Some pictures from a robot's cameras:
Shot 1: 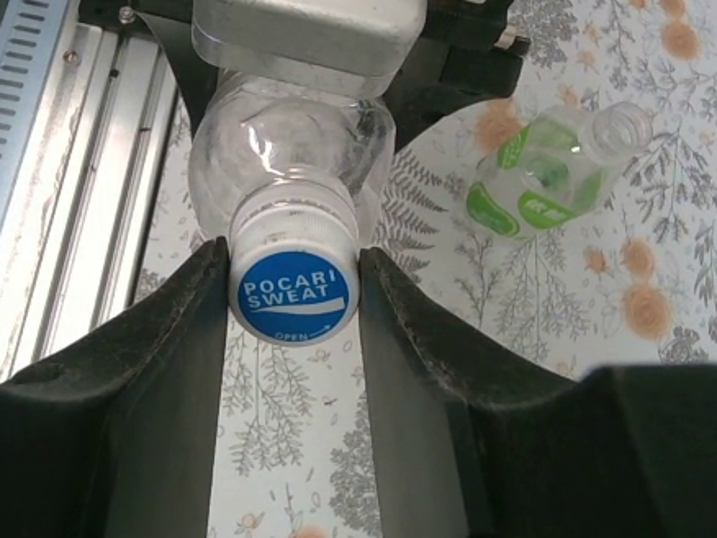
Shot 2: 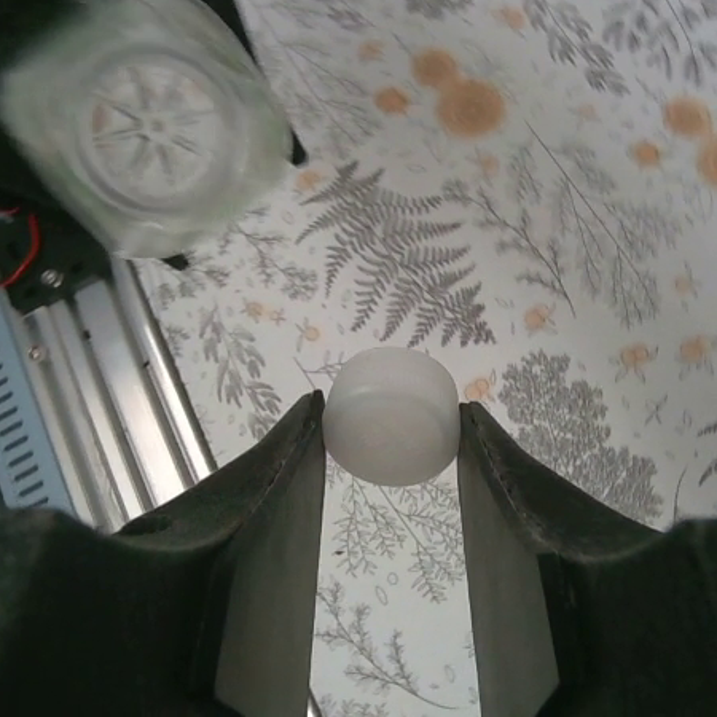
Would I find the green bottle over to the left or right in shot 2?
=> left
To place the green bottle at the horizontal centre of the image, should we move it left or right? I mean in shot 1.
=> left
